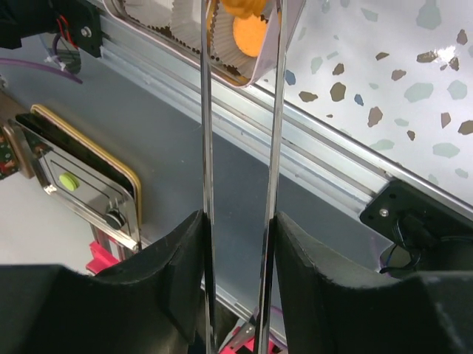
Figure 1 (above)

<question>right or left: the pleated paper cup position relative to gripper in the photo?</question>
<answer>left</answer>
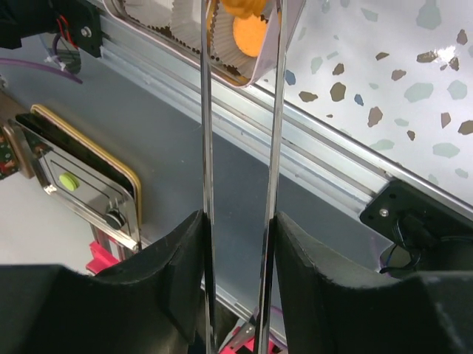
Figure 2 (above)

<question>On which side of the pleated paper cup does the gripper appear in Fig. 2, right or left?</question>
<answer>right</answer>
